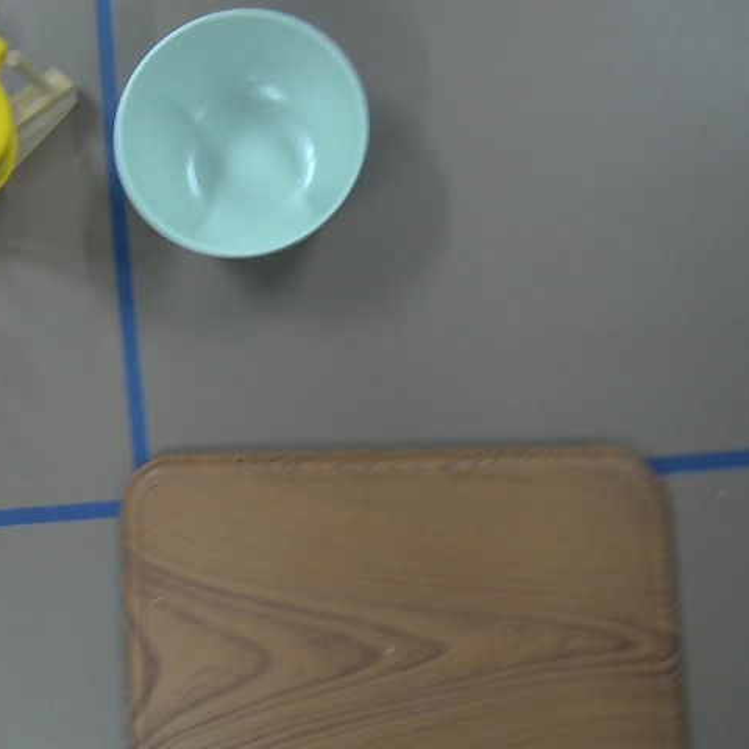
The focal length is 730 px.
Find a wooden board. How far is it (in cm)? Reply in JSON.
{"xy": [418, 599], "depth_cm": 39.3}
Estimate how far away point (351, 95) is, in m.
0.38
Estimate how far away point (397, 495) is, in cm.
40.0
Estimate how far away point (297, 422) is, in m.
0.42
